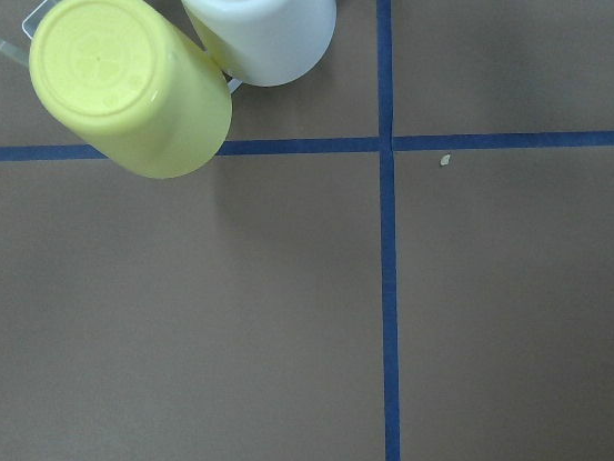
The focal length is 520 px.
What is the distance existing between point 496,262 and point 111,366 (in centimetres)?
27.1

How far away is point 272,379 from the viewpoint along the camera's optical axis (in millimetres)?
350

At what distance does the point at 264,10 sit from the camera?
0.20m

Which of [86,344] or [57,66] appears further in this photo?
[86,344]

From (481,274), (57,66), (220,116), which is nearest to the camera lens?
(57,66)

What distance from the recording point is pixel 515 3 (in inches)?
13.52

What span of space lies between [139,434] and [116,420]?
1.9cm

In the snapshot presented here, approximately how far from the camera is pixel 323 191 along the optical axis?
1.146ft

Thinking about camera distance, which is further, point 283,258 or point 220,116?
point 283,258

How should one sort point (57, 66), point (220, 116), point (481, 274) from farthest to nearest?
1. point (481, 274)
2. point (220, 116)
3. point (57, 66)

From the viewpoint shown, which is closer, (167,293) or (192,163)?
(192,163)

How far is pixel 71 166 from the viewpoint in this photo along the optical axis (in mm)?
358

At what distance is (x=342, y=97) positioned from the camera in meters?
0.35

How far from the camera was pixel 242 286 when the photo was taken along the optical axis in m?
0.35

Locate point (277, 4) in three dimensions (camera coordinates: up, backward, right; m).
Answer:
(0.088, -0.202, -0.012)

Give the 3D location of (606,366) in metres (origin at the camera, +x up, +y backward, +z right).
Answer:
(-0.090, -0.339, 0.199)

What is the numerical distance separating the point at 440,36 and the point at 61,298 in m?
0.31

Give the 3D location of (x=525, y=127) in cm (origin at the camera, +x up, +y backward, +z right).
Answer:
(6.9, -34.3, 14.6)

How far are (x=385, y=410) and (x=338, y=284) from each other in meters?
0.09

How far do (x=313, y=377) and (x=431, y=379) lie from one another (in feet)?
0.26

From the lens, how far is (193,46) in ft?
0.78

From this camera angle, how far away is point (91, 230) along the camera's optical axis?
0.36 meters

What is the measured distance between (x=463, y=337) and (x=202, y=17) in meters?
0.25
